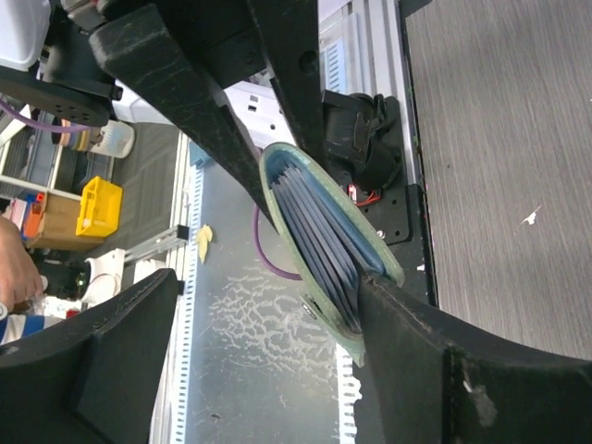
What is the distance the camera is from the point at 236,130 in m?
0.15

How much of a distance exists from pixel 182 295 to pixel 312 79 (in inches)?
28.04

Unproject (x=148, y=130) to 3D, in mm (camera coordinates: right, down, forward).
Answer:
(-1193, -736, 3168)

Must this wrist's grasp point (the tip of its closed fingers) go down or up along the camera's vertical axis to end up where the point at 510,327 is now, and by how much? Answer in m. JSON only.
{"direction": "down", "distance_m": 0.079}

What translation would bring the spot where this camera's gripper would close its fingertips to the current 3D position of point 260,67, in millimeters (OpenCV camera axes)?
(-4, -89, 31)

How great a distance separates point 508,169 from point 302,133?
0.34 meters

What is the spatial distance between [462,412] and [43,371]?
0.232 ft

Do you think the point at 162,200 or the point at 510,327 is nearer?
the point at 510,327

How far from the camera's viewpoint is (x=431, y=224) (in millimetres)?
461

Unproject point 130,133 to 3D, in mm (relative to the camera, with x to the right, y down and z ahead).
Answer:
(-1426, -762, 3372)

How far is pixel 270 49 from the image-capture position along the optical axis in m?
0.13

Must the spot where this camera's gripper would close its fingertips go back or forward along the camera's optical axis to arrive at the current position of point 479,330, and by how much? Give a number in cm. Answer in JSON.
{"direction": "back", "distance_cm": 6.0}

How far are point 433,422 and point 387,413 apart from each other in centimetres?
3.6

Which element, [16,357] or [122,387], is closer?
[16,357]

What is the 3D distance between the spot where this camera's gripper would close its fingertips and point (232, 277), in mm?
551

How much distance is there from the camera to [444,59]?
50.3 cm

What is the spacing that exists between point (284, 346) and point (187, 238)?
0.36 m

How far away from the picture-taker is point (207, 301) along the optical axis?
28.45 inches

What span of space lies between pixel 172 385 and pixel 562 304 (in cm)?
64.8

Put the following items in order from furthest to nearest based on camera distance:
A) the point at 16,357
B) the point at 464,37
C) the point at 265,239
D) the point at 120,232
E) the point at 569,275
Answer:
the point at 120,232
the point at 265,239
the point at 464,37
the point at 569,275
the point at 16,357

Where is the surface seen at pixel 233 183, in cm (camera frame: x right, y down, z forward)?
(-11.9, -7.3, 75.5)

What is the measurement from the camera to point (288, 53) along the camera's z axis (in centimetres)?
13.1

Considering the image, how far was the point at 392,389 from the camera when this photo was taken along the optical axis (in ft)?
0.36

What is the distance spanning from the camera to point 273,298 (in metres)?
0.60

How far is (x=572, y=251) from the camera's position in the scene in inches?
14.30

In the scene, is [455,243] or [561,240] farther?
[455,243]

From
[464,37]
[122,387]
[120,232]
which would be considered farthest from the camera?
[120,232]
